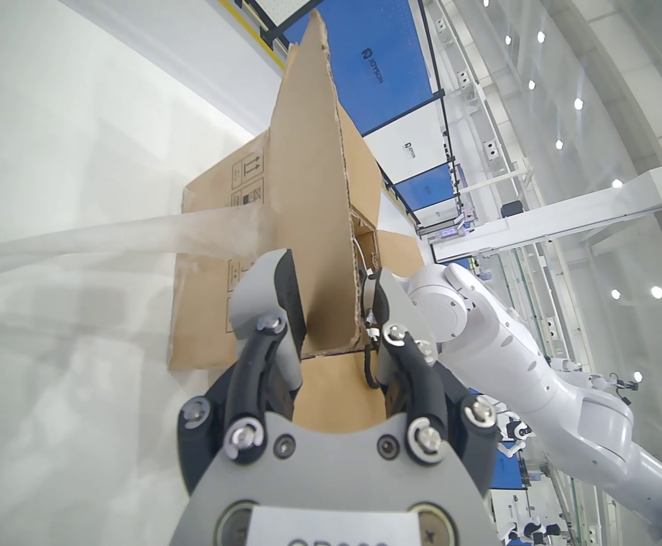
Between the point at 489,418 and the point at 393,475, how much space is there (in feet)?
0.112

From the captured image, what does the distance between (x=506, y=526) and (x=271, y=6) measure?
25.808 feet

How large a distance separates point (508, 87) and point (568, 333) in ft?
20.361

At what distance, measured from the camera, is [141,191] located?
281mm

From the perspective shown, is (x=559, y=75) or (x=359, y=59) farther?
(x=559, y=75)

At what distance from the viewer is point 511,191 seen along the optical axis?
18.468 ft

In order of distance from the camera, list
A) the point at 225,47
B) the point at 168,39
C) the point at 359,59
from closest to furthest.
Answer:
the point at 168,39, the point at 225,47, the point at 359,59

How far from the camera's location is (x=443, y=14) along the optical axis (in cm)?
525.3

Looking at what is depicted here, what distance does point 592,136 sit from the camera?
4.485 meters

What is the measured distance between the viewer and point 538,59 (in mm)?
4943

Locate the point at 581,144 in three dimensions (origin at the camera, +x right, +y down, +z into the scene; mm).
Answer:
(5146, -2730, 4795)

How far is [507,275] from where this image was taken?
635.6cm

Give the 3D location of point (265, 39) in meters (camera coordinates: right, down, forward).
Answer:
(-0.562, -1.798, 1.800)

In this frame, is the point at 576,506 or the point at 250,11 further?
the point at 576,506

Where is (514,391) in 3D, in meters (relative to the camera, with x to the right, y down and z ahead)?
(0.220, 0.149, 0.298)

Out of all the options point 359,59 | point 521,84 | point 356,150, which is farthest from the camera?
point 521,84

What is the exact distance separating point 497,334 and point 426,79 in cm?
290.4

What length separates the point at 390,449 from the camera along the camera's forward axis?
61 mm

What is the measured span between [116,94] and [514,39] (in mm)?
8676

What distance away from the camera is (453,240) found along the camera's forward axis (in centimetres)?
569.2

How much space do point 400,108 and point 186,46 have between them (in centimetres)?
215.2

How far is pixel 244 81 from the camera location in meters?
1.492

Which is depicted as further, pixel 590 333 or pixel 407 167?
pixel 590 333
